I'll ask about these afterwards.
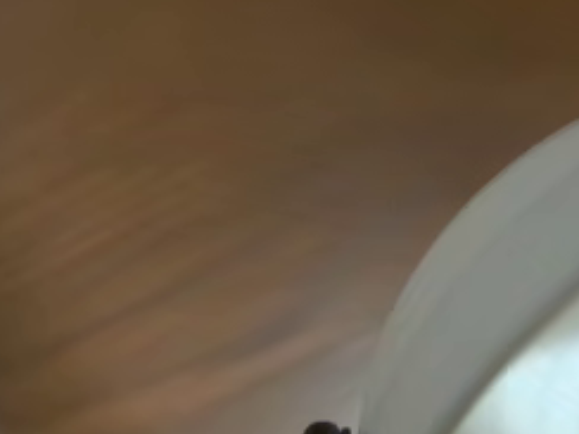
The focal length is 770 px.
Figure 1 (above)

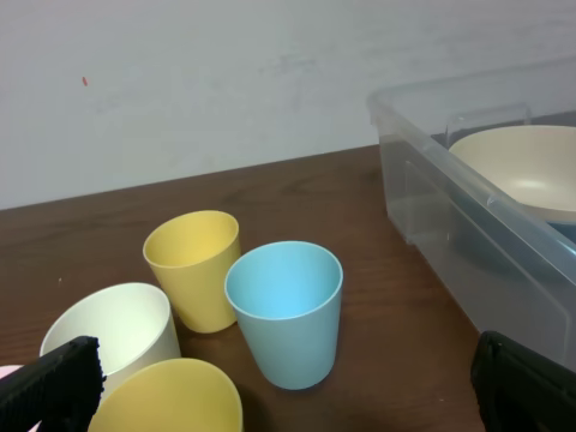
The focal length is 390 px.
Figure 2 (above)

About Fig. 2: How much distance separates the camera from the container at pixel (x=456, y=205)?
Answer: 26.2 centimeters
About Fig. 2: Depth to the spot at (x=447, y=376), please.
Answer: 26.8 centimeters
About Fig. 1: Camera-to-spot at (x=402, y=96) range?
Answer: 26.5 centimeters
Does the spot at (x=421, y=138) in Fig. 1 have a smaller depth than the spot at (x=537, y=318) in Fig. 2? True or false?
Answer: False
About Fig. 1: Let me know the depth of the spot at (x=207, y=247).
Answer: 30.2 centimeters
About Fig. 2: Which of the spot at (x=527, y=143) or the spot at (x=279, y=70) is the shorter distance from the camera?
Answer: The spot at (x=527, y=143)
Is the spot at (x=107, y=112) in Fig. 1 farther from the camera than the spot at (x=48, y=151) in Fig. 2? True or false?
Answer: False
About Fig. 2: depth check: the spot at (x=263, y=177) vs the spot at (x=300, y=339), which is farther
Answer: The spot at (x=263, y=177)
